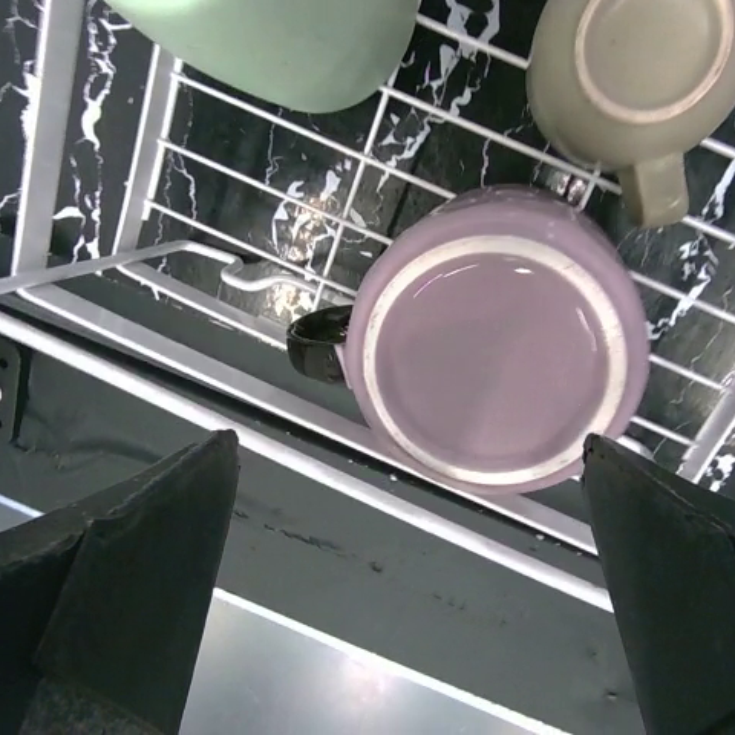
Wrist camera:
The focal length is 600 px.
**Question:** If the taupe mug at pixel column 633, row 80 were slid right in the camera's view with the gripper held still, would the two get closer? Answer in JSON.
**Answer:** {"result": "no"}

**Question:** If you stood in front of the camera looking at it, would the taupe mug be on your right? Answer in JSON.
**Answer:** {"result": "no"}

